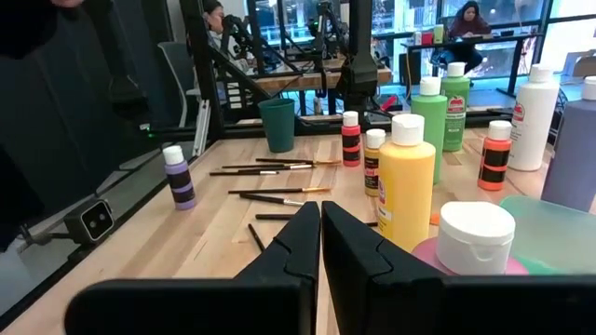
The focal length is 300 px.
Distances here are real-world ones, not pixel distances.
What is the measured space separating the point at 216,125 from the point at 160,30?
2.733 meters

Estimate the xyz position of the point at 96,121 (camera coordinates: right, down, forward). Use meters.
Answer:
(-1.602, -0.363, 2.403)

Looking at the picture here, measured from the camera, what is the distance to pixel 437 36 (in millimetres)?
3607

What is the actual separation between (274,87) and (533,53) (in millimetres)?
3587

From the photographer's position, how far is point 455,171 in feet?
1.686

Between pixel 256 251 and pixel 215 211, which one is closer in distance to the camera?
pixel 256 251

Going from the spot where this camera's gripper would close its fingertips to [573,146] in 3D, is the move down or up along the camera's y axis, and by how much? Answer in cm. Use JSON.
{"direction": "up", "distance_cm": 4.2}

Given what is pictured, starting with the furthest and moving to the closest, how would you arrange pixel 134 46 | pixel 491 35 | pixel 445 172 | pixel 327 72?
pixel 491 35, pixel 134 46, pixel 327 72, pixel 445 172

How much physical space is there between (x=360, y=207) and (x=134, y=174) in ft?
8.922

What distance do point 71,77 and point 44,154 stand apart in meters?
0.600

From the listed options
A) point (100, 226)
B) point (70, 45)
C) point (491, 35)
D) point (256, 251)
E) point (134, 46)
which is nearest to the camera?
point (256, 251)

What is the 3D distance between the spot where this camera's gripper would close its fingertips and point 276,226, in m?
0.318

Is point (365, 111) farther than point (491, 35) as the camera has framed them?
No

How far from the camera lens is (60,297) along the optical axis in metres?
0.331

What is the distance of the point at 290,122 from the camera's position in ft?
2.144

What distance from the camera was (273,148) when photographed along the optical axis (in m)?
0.676

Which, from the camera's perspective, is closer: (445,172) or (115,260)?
(115,260)

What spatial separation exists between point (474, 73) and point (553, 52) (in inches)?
36.50

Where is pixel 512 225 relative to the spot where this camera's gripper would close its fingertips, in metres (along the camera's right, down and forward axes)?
(0.074, 0.004, 0.008)

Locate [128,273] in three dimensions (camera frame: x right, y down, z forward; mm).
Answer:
(-200, 126, 357)

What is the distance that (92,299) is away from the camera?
1.32 inches

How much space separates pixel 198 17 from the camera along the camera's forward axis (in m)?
0.680

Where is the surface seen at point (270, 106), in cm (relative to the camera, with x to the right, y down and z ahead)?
(-5.8, -13.3, 67.2)

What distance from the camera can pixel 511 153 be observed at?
1.628ft

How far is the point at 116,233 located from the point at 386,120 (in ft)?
1.991

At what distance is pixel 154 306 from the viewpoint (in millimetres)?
34

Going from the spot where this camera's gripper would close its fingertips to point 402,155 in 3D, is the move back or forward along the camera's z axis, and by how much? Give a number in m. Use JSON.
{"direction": "forward", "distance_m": 0.151}
